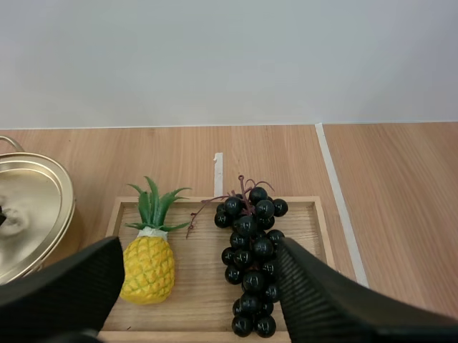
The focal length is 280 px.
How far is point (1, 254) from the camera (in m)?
0.266
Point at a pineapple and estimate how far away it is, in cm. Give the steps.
Position in the image: (148, 256)
Opposite edges: (150, 303), (160, 198)
Apparent size = sqrt((160 - 150)^2 + (303 - 198)^2) = 105 px
Physical size ≈ 10.6 cm
Distance from the camera = focal length * physical size / apparent size = 280 * 10.6 / 105 = 28.3 cm
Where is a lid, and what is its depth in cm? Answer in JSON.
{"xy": [37, 201], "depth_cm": 30.2}
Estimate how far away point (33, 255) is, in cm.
26.5
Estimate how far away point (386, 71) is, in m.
0.381
